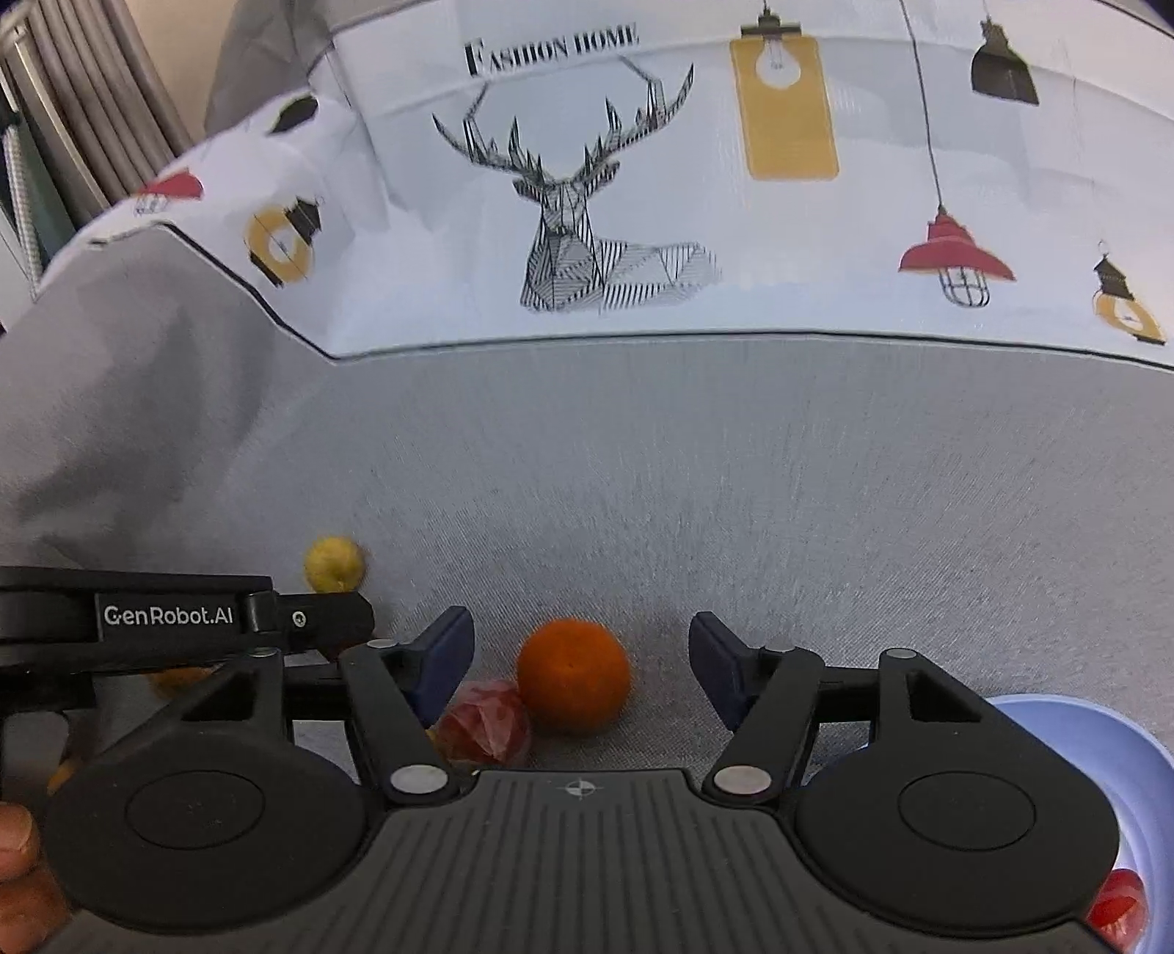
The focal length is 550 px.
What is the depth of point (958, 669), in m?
0.150
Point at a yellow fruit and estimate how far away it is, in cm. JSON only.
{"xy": [336, 568], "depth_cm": 21.8}
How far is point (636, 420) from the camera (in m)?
0.254
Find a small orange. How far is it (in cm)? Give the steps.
Position in the image: (572, 667)
Edge pixels: (517, 666), (630, 685)
Apparent size = sqrt((630 - 517)**2 + (685 - 666)**2) = 115 px
Physical size ~ 3.7 cm
Depth = focal length * physical size / apparent size = 550 * 3.7 / 115 = 17.7 cm
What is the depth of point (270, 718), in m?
0.064
